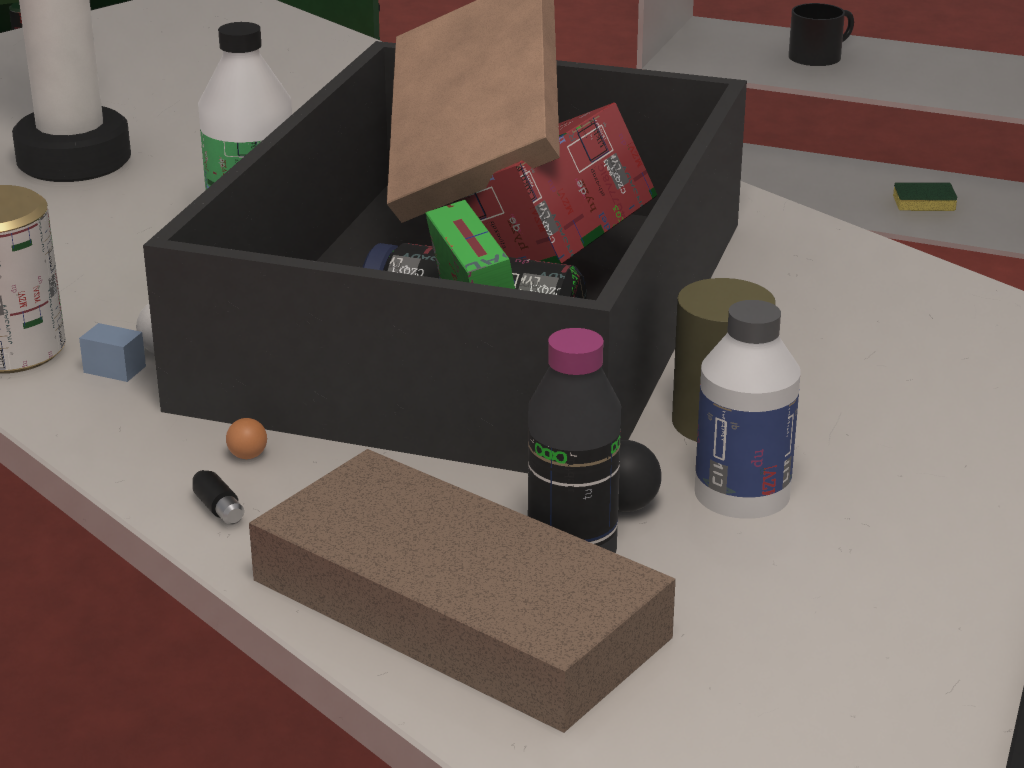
1. I want to know how far the box seen at [567, 191] is from point [211, 256].
~0.27 m
2. Which of these is closer to the viewer: the bottle seen at [575, 441] or the box seen at [567, 191]?
The bottle
3. Estimate the distance that separates the bottle seen at [575, 441] and the block seen at [112, 352].
~0.38 m
4. Point [100, 587] or the block seen at [112, 352]: which one is nearer the camera?
The block seen at [112, 352]
5. Range to point [672, 181]?
~1.26 m
